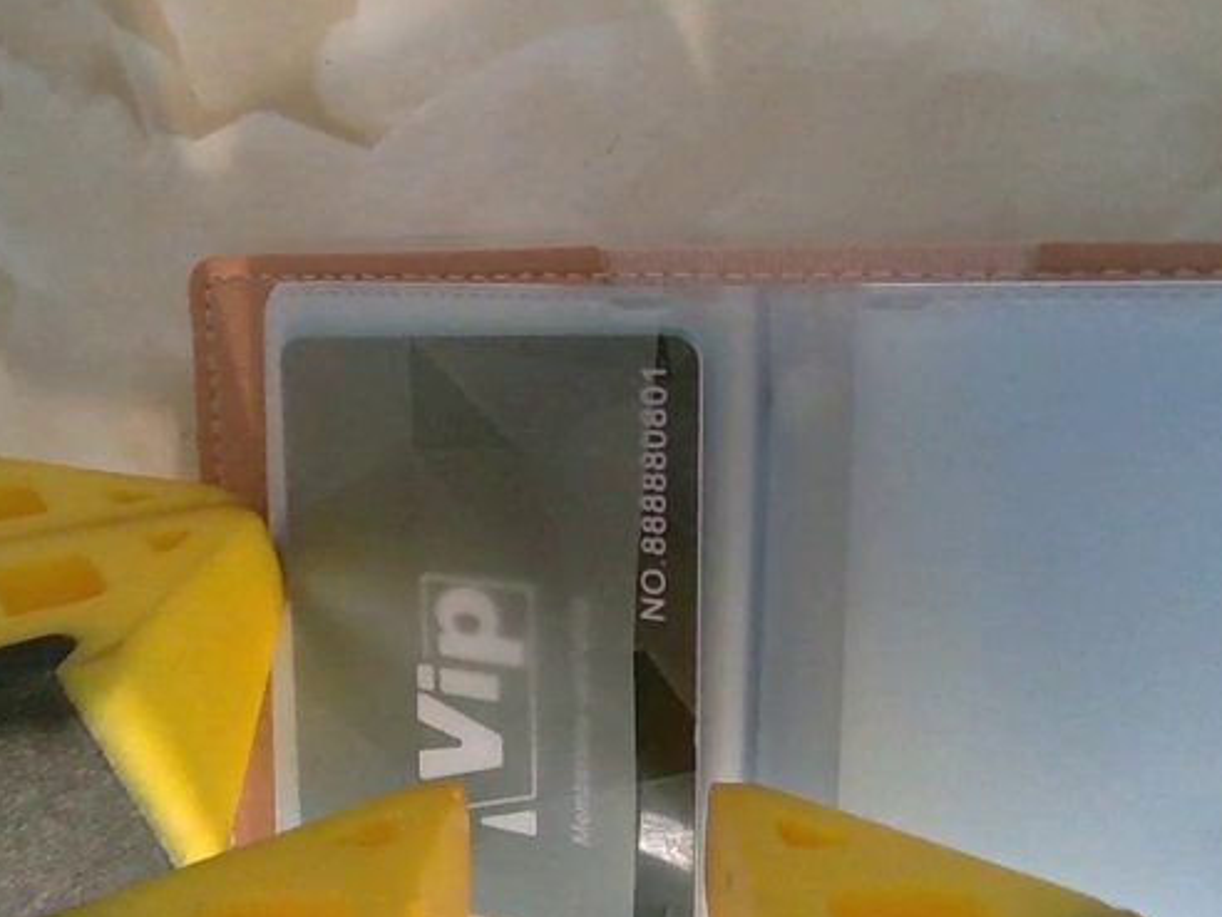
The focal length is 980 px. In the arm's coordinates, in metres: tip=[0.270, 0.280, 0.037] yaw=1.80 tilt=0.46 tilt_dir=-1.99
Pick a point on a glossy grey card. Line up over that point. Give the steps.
Glossy grey card: pixel (463, 503)
Where the gripper would land: (650, 748)
Error right in the image: about -0.022 m
Error up in the image: about 0.027 m
Image right, in the arm's axes = (cos(yaw), sin(yaw)) = (cos(1.80), sin(1.80)) = (-0.227, 0.974)
Image up, in the arm's axes = (-sin(yaw), cos(yaw)) = (-0.974, -0.227)
Move = error right * image right + error up * image up = -0.022 * (-0.227, 0.974) + 0.027 * (-0.974, -0.227) = (-0.021, -0.028) m
Goal = tip + move = (0.270, 0.280) + (-0.021, -0.028) = (0.249, 0.252) m
Length of the move = sqrt((-0.021)^2 + (-0.028)^2) = 0.035 m
Already lined up (within 0.02 m)? 0.035 >= 0.02, so no
